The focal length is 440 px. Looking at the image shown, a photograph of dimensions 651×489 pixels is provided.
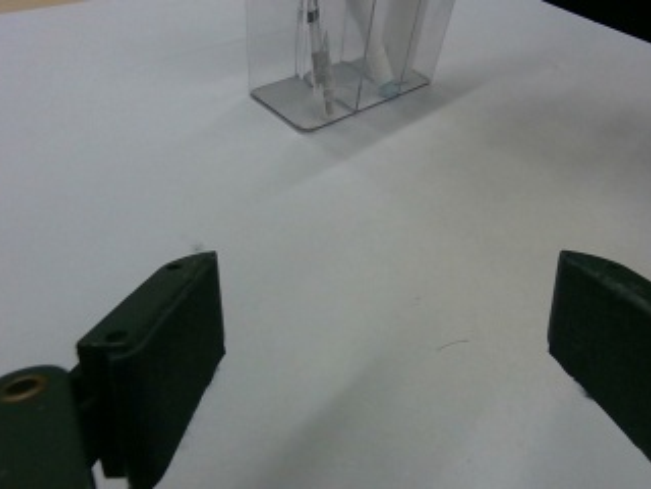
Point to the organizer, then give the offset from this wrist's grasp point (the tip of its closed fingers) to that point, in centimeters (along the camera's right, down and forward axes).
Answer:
(348, 62), offset (-0.3, -11.1, 13.6)

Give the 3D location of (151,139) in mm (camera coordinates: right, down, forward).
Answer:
(-95, -57, 247)

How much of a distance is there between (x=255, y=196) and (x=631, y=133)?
10.86 inches

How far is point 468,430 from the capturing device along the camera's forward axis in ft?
0.493

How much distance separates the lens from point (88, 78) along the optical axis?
0.933 feet

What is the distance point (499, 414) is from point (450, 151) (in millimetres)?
163

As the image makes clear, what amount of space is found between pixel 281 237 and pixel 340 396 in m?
0.080

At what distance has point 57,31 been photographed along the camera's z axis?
32.4cm

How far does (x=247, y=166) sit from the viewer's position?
0.783ft

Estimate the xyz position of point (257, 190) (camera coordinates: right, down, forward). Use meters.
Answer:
(-0.034, -0.027, 0.227)

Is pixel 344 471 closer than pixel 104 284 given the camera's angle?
Yes

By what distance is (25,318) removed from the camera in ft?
0.545

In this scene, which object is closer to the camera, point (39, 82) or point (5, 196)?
point (5, 196)

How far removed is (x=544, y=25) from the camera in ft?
1.453

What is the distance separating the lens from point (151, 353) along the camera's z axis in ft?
0.222

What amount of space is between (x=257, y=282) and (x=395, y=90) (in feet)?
0.594

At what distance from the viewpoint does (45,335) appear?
16.3cm

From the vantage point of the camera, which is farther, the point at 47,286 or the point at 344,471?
the point at 47,286
